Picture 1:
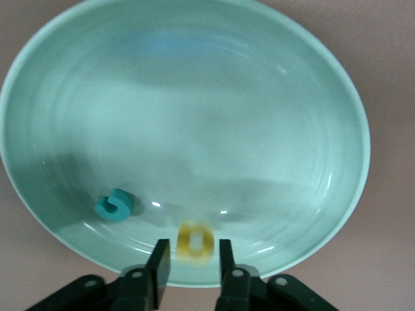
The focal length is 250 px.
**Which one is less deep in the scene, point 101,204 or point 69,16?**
point 69,16

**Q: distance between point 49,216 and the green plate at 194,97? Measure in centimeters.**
12.1 centimetres

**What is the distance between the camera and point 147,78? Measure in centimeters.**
12.9 centimetres

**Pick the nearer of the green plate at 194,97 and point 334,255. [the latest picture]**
the green plate at 194,97

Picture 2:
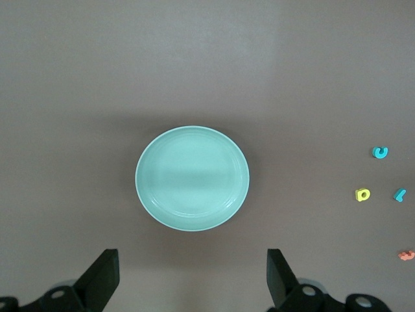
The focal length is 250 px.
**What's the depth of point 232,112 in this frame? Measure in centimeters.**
43.2 centimetres

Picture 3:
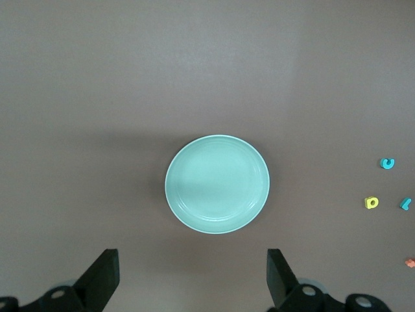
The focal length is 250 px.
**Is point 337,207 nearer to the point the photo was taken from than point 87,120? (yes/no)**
no

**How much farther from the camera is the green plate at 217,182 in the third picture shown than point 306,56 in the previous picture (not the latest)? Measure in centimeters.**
8.6 centimetres

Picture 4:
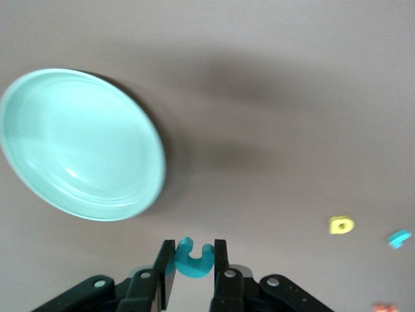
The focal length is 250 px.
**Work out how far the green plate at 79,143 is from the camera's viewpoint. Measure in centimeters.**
31.7 centimetres

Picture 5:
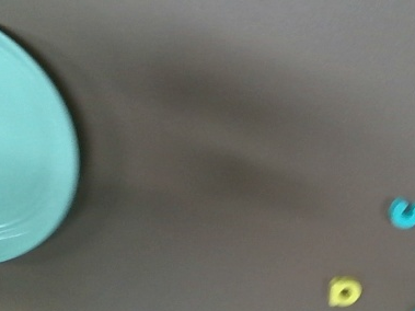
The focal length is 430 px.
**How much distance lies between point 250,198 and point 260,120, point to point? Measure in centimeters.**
6.5 centimetres

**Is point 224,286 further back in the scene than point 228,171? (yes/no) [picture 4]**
no

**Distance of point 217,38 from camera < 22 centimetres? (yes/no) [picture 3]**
no

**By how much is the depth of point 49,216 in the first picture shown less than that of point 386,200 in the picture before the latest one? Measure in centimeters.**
15.0 centimetres

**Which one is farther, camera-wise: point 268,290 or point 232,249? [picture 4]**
point 232,249

